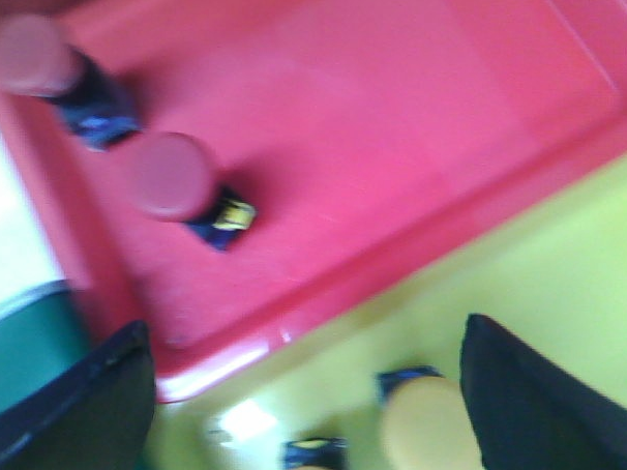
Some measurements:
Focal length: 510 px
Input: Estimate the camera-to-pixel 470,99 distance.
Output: 28.3 cm
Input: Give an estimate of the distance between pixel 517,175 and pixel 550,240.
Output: 3.9 cm
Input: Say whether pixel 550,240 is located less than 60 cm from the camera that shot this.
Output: yes
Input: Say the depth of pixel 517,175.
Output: 26.3 cm
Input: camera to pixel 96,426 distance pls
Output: 8.6 cm
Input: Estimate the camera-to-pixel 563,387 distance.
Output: 8.4 cm
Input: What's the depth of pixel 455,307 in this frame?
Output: 26.6 cm
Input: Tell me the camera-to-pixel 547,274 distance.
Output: 26.7 cm
